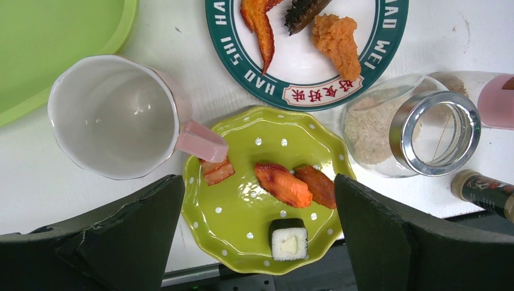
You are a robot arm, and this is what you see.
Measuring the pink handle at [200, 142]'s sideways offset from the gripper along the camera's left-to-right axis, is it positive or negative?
Negative
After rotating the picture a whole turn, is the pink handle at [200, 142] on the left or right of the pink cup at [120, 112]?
Right
